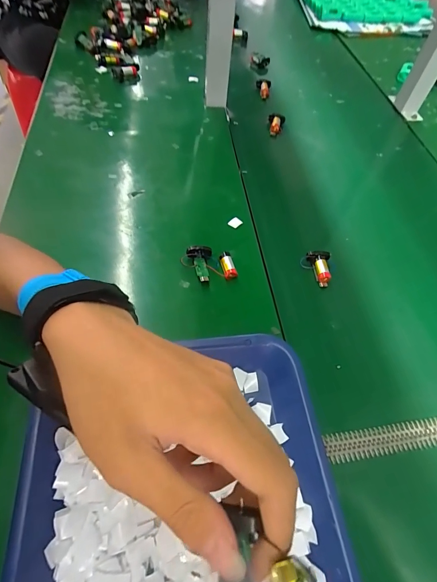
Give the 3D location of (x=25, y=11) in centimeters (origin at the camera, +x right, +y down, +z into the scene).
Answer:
(-54.1, -78.6, 89.2)

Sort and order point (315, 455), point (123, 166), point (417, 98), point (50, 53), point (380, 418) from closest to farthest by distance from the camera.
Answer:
point (315, 455) → point (380, 418) → point (123, 166) → point (417, 98) → point (50, 53)

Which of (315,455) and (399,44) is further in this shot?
(399,44)

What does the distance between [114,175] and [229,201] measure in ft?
0.602

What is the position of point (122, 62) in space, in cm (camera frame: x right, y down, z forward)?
(-19.7, -47.1, 65.6)

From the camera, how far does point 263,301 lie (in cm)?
48.9

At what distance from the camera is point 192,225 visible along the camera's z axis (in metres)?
0.474

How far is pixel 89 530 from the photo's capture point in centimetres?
27.6

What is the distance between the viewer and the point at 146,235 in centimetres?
45.8

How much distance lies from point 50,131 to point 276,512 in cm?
60.4

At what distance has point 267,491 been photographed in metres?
0.146

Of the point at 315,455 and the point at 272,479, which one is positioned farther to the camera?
the point at 315,455

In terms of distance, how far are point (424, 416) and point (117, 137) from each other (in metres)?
0.596

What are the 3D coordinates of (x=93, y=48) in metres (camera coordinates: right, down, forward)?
(-0.266, -0.517, 0.678)

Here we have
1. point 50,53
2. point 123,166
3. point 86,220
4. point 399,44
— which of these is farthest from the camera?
point 399,44

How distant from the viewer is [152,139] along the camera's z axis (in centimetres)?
57.4

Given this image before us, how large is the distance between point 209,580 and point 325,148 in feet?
2.183

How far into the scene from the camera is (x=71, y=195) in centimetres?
47.7

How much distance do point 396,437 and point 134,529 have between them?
0.266 metres

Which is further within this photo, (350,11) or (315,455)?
(350,11)

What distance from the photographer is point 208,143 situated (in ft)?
1.948

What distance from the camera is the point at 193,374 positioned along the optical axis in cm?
16.9

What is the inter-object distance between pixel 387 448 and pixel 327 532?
11.2 centimetres
